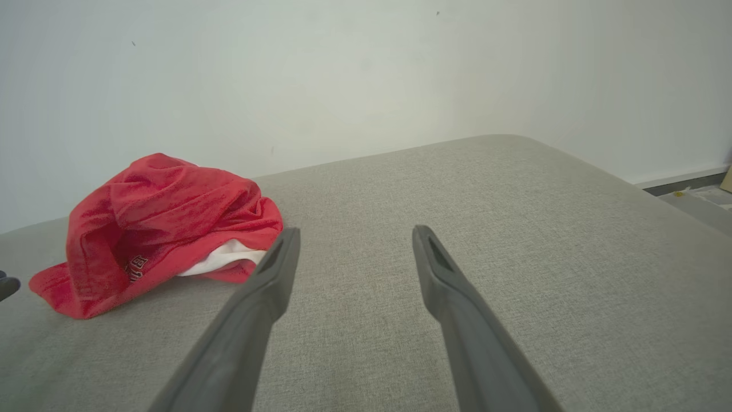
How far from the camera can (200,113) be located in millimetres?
571

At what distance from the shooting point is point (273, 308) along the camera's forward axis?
0.086m

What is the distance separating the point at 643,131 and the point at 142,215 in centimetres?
100.6

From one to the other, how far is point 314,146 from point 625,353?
0.600 metres

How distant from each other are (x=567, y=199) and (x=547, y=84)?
0.463m

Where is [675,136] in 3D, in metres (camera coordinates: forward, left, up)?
(0.681, -0.799, 0.235)

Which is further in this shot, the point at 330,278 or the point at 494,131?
the point at 494,131

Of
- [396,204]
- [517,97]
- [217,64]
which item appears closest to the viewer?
[396,204]

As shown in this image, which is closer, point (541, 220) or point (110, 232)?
point (110, 232)

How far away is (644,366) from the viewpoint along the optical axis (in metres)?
0.152

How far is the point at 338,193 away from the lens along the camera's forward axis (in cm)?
35.4

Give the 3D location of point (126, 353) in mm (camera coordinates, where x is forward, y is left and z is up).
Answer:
(204, 184, -96)

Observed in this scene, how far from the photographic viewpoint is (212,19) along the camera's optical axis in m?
0.495

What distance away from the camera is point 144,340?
0.692ft

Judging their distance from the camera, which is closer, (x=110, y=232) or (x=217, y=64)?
(x=110, y=232)

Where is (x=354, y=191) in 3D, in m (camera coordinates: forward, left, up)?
(0.353, 0.016, 0.046)

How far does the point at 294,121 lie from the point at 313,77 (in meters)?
0.096

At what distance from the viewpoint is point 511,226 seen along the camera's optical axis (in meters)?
0.258

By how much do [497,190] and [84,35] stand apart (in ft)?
2.506

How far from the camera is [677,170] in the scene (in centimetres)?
73.3

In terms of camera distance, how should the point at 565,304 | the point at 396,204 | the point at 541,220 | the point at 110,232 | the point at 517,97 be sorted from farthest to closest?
the point at 517,97 > the point at 396,204 > the point at 541,220 > the point at 110,232 > the point at 565,304

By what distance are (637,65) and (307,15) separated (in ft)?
2.347

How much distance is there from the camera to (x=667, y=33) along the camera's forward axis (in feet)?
1.824
